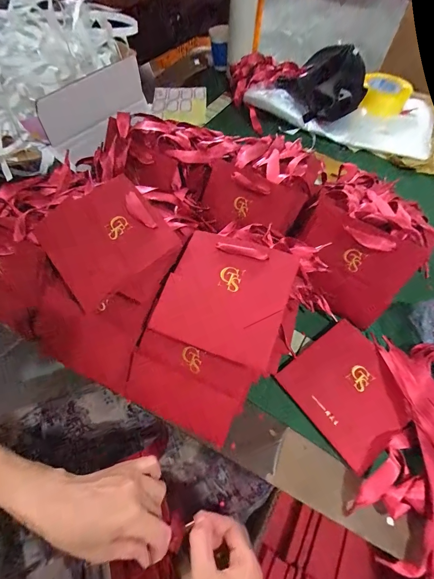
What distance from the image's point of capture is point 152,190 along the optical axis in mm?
384

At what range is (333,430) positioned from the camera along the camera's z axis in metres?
0.336

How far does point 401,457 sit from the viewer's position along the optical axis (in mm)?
326

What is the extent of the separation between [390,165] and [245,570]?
727 mm

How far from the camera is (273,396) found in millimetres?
362

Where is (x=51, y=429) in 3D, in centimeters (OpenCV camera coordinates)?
(-23.8, 20.3, 40.1)

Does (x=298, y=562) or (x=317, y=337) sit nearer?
(x=317, y=337)

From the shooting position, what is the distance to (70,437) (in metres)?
0.402

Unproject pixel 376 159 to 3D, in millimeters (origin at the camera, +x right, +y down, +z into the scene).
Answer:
(352, -286, 613)

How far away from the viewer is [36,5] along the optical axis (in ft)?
1.252

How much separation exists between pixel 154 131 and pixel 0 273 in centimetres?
30.4

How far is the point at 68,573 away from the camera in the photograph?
1.099 feet

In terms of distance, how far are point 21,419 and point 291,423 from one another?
15.60 inches

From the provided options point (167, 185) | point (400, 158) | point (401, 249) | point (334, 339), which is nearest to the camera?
point (401, 249)

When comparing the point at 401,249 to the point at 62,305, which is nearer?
the point at 401,249

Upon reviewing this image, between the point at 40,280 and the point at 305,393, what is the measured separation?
0.396m

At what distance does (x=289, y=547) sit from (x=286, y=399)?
0.339 meters

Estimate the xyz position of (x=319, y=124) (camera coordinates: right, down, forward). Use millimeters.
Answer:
(233, -375, 631)

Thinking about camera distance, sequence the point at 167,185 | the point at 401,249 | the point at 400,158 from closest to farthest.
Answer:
the point at 401,249 < the point at 167,185 < the point at 400,158

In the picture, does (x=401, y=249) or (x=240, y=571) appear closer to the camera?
(x=240, y=571)

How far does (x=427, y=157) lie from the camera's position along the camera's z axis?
0.598 meters

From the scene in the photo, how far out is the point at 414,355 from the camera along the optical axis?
1.222 feet

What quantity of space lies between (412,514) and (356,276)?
0.917 ft
